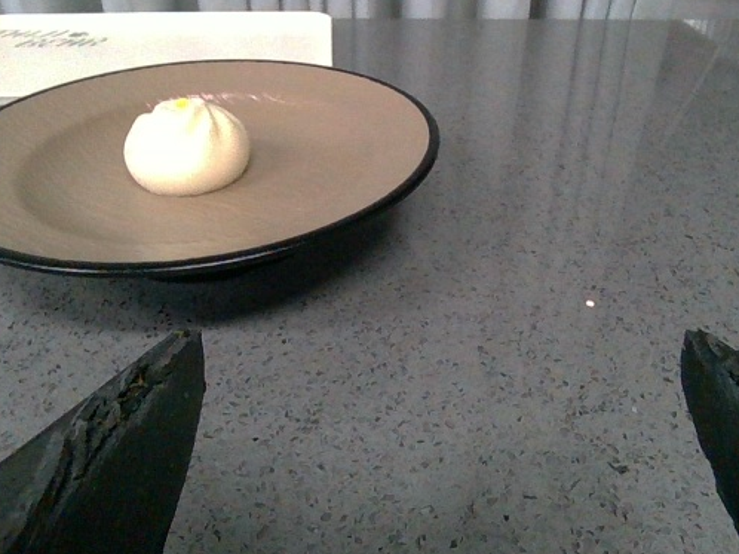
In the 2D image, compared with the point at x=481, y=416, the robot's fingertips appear higher.
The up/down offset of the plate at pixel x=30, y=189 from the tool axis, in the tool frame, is 50 mm down.
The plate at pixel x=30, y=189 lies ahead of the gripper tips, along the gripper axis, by 153 mm.
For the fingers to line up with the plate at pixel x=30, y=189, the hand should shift 163 mm to the left.
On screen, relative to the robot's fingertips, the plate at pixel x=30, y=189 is higher.
